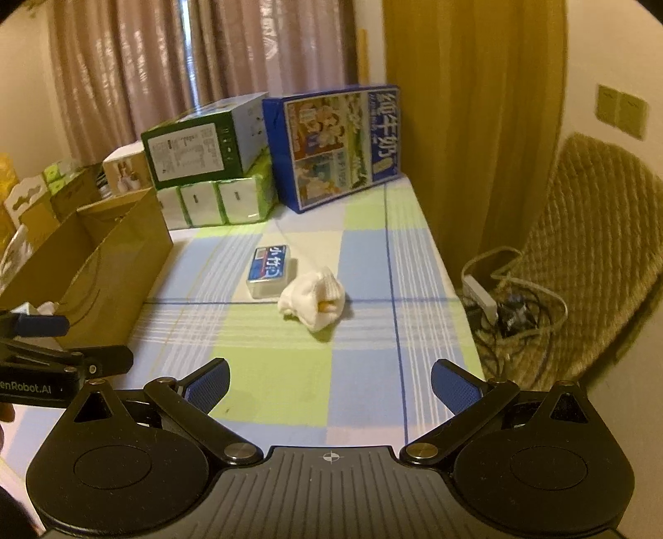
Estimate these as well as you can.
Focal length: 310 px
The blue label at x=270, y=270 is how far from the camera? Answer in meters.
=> 0.413 meters.
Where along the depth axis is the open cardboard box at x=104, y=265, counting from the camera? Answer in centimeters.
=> 32.6 centimeters.
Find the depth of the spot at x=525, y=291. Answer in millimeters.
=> 766 millimeters.
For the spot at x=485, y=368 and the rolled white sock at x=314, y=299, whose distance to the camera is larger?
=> The spot at x=485, y=368.
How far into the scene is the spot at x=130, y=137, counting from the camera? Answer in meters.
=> 1.317 meters.
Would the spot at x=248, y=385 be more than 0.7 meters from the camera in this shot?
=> No.
